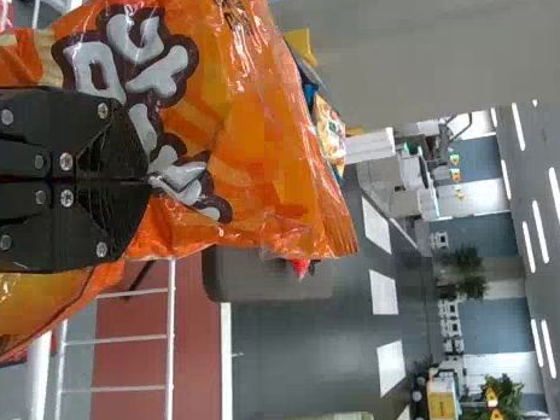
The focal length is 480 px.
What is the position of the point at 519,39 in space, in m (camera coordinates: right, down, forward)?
(0.774, -0.553, 1.454)

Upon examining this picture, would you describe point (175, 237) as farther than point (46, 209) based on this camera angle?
Yes

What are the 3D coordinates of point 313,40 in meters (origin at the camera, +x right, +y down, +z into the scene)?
(0.110, -0.562, 1.535)

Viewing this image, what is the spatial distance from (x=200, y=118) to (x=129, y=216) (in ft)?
0.206

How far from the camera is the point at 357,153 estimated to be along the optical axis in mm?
2331

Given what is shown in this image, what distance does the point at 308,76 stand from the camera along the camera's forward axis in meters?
1.451

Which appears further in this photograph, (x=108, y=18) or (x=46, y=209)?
(x=108, y=18)

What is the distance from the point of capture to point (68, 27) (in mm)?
213

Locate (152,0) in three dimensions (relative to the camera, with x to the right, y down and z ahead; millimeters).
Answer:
(-59, -98, 218)

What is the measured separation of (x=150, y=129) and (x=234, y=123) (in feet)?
0.125

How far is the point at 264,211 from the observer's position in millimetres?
214

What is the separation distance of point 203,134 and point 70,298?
0.323ft

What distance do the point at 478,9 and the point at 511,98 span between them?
1.843 ft

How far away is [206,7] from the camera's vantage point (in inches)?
8.48

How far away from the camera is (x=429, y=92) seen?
5.782ft

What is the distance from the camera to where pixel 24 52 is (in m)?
0.207

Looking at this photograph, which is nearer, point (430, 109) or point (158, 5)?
point (158, 5)

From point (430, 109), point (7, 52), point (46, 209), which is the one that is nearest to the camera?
point (46, 209)

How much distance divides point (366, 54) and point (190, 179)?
149.2cm

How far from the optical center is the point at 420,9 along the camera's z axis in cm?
138.3

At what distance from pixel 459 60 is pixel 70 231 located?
1.675 metres

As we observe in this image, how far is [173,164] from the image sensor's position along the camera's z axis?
0.683 feet

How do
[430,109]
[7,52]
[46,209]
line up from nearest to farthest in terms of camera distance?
[46,209] → [7,52] → [430,109]
